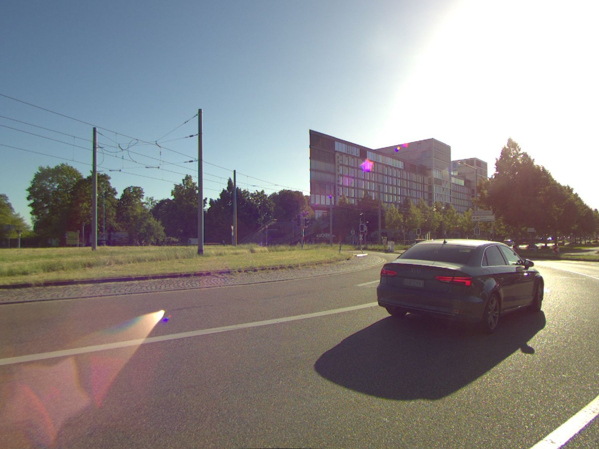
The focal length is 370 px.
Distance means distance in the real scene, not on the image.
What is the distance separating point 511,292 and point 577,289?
4942 mm

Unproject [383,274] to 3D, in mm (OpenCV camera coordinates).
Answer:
(1311, 759, 5892)

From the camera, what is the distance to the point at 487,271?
5843mm

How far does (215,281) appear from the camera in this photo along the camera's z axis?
1019 cm

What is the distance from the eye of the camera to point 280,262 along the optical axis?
48.3ft

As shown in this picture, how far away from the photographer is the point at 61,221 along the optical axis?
246 ft

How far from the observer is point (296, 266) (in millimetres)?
13841

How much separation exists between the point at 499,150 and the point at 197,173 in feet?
156

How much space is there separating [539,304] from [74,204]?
82784mm

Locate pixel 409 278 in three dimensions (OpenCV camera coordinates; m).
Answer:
(1.61, 0.78, 5.54)

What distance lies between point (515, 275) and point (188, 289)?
271 inches

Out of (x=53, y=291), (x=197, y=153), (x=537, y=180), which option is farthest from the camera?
(x=537, y=180)

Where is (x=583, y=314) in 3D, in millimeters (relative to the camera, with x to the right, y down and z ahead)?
(5134, 1570, 6932)

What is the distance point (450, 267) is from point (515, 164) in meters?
53.4

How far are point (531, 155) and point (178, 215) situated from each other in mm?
55654

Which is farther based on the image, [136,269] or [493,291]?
[136,269]

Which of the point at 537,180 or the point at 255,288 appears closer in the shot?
the point at 255,288

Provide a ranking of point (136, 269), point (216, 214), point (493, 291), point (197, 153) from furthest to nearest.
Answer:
point (216, 214)
point (197, 153)
point (136, 269)
point (493, 291)

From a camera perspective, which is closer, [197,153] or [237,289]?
[237,289]

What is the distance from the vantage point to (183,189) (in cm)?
6795

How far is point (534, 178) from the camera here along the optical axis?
48.8 metres

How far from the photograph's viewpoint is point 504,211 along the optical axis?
5296 centimetres

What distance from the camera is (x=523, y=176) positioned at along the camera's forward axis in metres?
49.5
